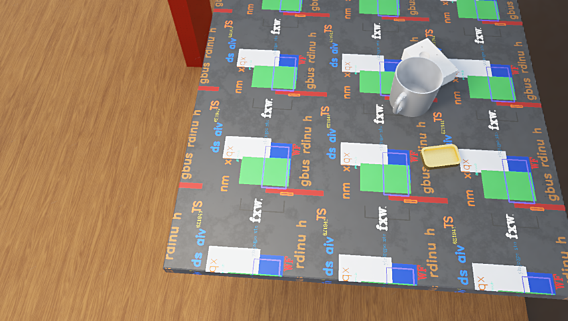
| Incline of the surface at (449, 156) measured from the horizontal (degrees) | 0 |
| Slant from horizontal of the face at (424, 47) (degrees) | 1 |
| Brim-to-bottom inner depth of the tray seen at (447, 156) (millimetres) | 8 |
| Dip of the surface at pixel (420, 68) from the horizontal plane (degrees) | 89 |
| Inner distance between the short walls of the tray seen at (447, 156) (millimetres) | 64 |
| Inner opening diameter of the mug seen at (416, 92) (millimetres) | 91 |
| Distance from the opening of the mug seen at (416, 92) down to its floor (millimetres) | 81 |
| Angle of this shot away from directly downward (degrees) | 29 |
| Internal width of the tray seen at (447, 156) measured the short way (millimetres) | 36 |
